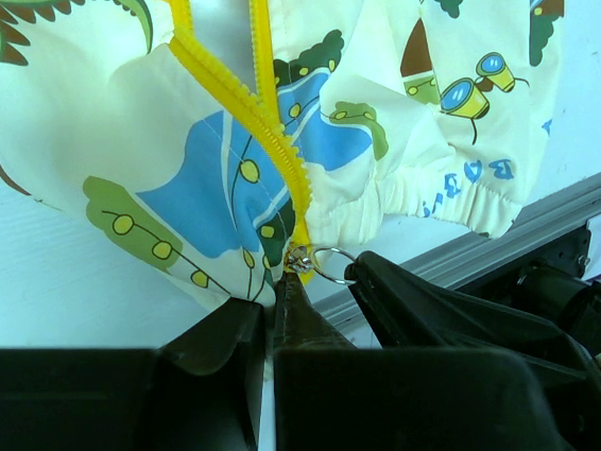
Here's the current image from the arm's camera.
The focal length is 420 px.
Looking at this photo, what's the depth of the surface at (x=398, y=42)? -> The depth at the surface at (x=398, y=42) is 22.3 cm.
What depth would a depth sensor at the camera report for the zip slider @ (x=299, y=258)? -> The zip slider @ (x=299, y=258) has a depth from the camera of 15.3 cm.
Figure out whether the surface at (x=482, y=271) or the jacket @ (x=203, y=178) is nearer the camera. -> Of the jacket @ (x=203, y=178) and the surface at (x=482, y=271), the camera is closer to the jacket @ (x=203, y=178).
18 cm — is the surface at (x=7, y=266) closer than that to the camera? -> No
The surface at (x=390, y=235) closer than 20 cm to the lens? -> No
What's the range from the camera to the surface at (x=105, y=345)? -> Measured from the camera, the surface at (x=105, y=345) is 27.1 cm away.
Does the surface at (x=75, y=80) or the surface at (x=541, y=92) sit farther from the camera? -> Of the surface at (x=75, y=80) and the surface at (x=541, y=92), the one farther from the camera is the surface at (x=541, y=92).
